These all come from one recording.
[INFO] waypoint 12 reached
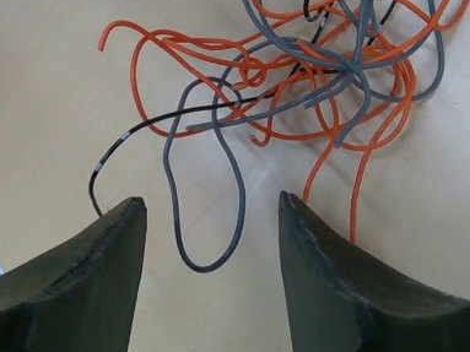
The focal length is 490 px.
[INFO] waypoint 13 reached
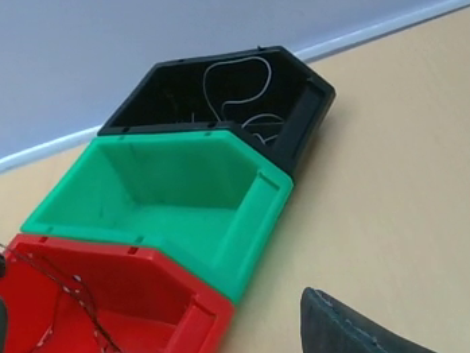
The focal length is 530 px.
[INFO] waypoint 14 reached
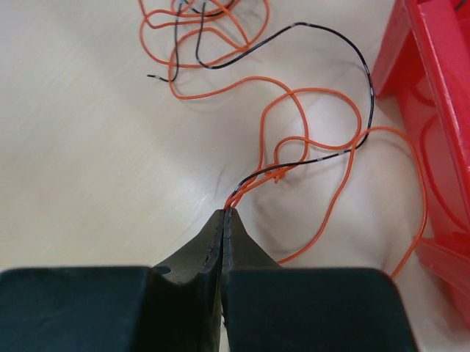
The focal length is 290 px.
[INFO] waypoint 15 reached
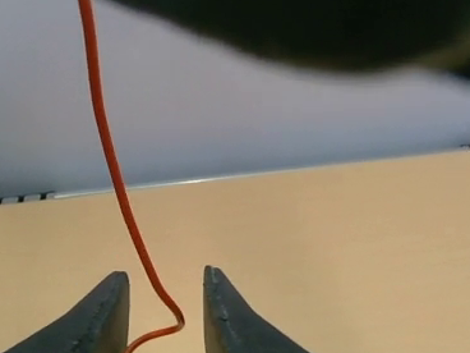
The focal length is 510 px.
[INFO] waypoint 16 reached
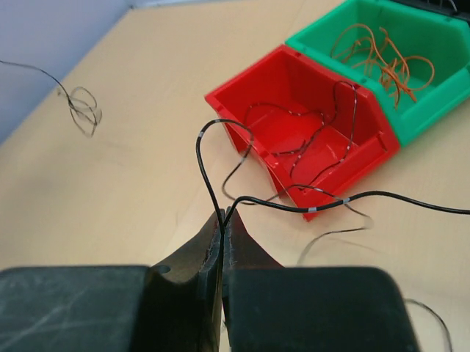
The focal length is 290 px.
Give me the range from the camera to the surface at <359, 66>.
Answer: ~39.0 cm
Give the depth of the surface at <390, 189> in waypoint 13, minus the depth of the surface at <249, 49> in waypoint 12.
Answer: 22.1 cm
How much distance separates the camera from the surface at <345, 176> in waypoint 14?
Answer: ~16.5 cm
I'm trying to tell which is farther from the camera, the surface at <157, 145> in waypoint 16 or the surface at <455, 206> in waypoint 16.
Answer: the surface at <157, 145> in waypoint 16
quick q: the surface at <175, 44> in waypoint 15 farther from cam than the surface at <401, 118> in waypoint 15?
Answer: no
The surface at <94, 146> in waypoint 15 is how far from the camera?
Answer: ~66.0 cm
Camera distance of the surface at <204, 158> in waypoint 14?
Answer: ~19.4 cm
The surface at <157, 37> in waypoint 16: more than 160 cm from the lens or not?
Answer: no
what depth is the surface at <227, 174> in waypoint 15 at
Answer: ~72.7 cm
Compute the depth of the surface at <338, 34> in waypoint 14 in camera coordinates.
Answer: ~17.3 cm
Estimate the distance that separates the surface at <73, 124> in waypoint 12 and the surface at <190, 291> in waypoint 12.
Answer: ~10.4 cm
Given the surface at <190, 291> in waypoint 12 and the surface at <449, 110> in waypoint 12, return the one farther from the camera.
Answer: the surface at <190, 291> in waypoint 12
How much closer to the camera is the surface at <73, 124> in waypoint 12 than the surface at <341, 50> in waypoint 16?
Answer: 15.4 cm
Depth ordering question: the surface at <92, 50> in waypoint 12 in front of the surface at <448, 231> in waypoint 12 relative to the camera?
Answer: no
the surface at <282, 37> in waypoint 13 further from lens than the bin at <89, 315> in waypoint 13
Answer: yes
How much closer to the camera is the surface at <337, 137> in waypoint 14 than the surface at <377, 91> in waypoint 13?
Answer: 35.7 cm
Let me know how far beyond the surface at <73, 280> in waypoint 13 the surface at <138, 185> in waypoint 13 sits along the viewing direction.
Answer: ~8.7 cm
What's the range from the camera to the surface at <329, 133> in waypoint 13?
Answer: ~49.8 cm
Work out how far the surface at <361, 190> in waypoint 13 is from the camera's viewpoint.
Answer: ~42.9 cm
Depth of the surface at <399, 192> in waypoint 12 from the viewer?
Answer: ~17.9 cm
